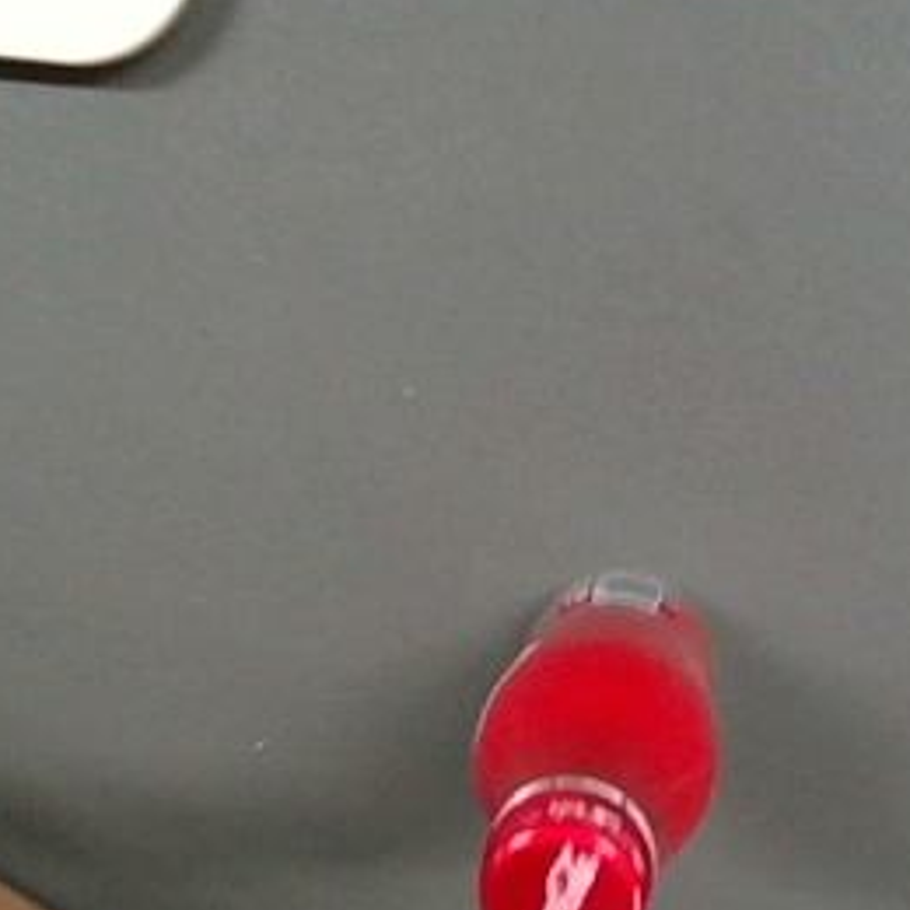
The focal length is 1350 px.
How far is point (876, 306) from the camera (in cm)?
37.3
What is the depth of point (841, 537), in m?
0.385
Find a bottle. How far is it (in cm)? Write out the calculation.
Pixel: (600, 733)
Opposite edges: (474, 773), (715, 773)
Size in pixels = 715 − 474 = 241 px
Physical size ≈ 4.9 cm
Depth = focal length × physical size / size in pixels = 1350 × 4.9 / 241 = 27.4 cm
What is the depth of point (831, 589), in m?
0.388
